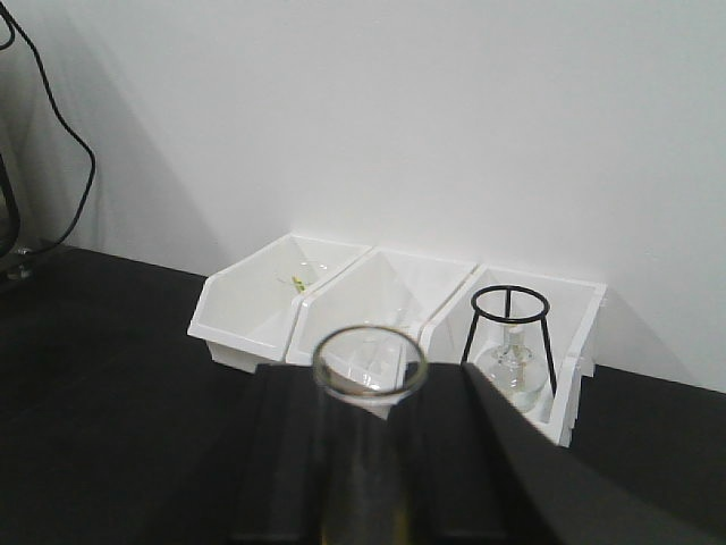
Input: Estimate how far from the lens the surface at (178, 152) is. In mm, please.
Output: 959 mm
Input: Estimate the real-world distance between the surface at (182, 444) and the surface at (11, 336). In mm, please.
Output: 438 mm
Input: Give the depth of the surface at (56, 262) relative to the camera. In mm, please.
Output: 1159 mm
